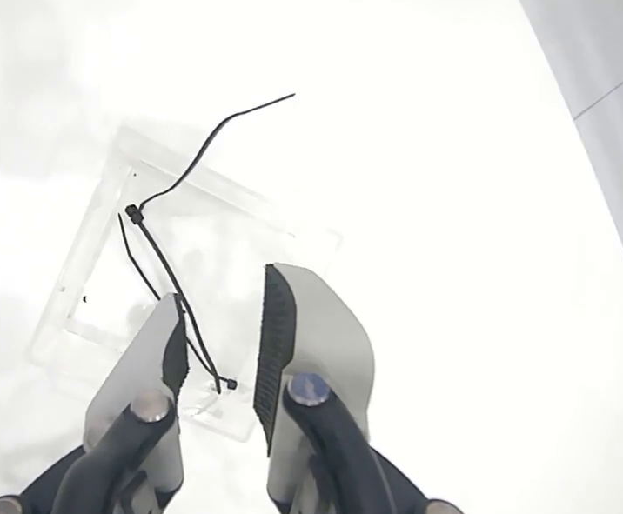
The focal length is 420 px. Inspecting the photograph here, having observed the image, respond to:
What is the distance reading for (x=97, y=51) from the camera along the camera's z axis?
174 mm

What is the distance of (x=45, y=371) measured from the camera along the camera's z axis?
0.179 m

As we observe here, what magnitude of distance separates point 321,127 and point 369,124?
0.024 meters

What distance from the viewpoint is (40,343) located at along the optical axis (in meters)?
0.177

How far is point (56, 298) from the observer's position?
17.8cm

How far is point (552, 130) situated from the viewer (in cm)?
24.6

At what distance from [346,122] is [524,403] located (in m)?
0.186

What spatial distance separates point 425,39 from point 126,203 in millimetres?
166

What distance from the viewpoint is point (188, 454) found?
202mm

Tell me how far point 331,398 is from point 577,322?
23.2 cm

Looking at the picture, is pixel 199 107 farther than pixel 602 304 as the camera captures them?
No

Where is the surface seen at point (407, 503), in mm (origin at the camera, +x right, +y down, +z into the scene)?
(16, 44, 75)

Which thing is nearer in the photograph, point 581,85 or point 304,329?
point 304,329

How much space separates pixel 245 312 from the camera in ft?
0.671

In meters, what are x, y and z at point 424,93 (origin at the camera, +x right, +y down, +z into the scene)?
(0.054, -0.079, 0.222)

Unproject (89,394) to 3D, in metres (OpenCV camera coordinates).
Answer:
(-0.106, 0.067, 0.185)

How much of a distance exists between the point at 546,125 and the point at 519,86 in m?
0.026

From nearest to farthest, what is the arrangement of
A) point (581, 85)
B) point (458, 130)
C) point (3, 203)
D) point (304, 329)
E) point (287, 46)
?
1. point (304, 329)
2. point (3, 203)
3. point (287, 46)
4. point (458, 130)
5. point (581, 85)

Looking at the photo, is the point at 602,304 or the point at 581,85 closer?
the point at 602,304

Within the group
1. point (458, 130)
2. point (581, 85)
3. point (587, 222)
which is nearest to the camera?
point (458, 130)

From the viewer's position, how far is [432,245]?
23.1cm

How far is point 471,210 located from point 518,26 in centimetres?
9.8

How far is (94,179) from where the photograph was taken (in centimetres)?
17.8
